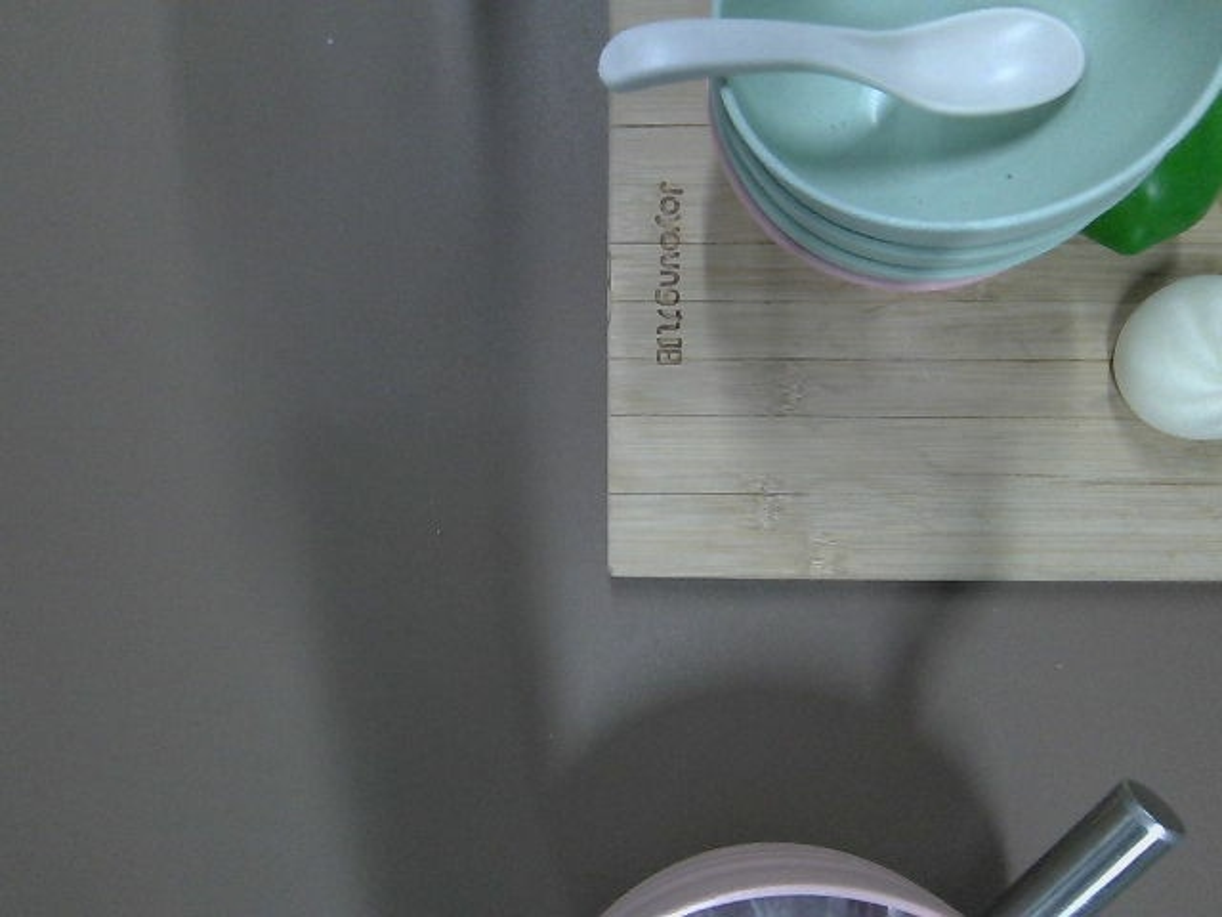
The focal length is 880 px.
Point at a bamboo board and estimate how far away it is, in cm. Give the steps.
Pixel: (860, 461)
Endpoints: (610, 331), (1114, 335)
Span in the image = √((1114 − 610)² + (335 − 331)²) = 504 px
Real span ≈ 19.5 cm
Distance = focal length × real span ÷ span in the image = 880 × 19.5 ÷ 504 = 34.0 cm
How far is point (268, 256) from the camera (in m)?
0.363
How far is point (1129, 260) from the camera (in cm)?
33.9
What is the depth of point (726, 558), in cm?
35.0
